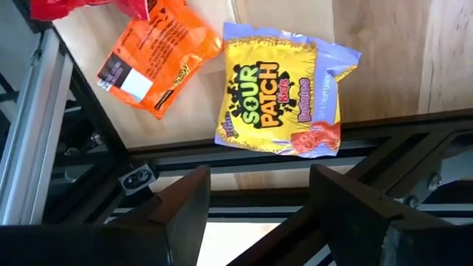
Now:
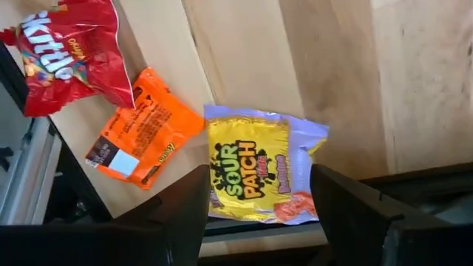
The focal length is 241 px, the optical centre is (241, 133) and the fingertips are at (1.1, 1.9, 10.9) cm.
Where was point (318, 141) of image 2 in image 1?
[347, 67]
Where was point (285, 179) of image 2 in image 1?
[307, 106]
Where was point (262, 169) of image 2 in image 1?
[283, 94]
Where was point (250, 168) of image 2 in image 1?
[270, 92]
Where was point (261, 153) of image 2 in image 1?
[283, 76]
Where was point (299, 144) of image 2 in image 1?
[327, 67]
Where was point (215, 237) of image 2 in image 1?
[226, 168]
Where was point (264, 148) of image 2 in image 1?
[287, 71]
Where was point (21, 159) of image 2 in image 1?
[32, 78]
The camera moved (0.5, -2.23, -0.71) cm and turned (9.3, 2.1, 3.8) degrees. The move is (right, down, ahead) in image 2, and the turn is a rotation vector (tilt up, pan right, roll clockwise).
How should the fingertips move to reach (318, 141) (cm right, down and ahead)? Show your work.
Same point in image 1: (347, 67)
Lens distortion: small
With the camera's turn undone = (347, 67) rotated by (-9.3, -2.1, -3.8) degrees = (330, 102)
Shift in y = 102 - 141 = -39 px
Pixels from centre = 102 - 133 = -31 px
Depth = (focal length * move down - pixels from centre * move ahead) / shift = (241 * (-2.23) - (-31) * (-0.71)) / (-39) = (-537.43 - 22.01) / (-39) = -559.44 / (-39) = 14.3 cm
Right of the camera = (x - centre x) * depth / focal length = (318 - 241) * 14.3 / 241 = 4.6 cm
Down from the camera = (y - centre y) * depth / focal length = (141 - 133) * 14.3 / 241 = 0.5 cm
From the fingertips = (right, down, depth) - fingertips = (4.6, 0.5, 14.3) - (1.1, 1.9, 10.9) = (3.5, -1.4, 3.4) cm
Would the fingertips close on that exact spot? no
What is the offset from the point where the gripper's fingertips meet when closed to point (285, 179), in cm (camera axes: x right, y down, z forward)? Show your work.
Same point in image 1: (307, 106)
Lens distortion: small
With the camera's turn undone = (307, 106) rotated by (-9.3, -2.1, -3.8) degrees = (297, 141)
Shift in y = 141 - 179 = -38 px
Pixels from centre = 141 - 133 = 8 px
Depth = (focal length * move down - pixels from centre * move ahead) / shift = (241 * (-2.23) - 8 * (-0.71)) / (-38) = (-537.43 - (-5.68)) / (-38) = -531.75 / (-38) = 14.0 cm
Right of the camera = (x - centre x) * depth / focal length = (285 - 241) * 14.0 / 241 = 2.6 cm
Down from the camera = (y - centre y) * depth / focal length = (179 - 133) * 14.0 / 241 = 2.7 cm
From the fingertips = (right, down, depth) - fingertips = (2.6, 2.7, 14.0) - (1.1, 1.9, 10.9) = (1.5, 0.8, 3.1) cm
Would the fingertips close on that exact spot? no
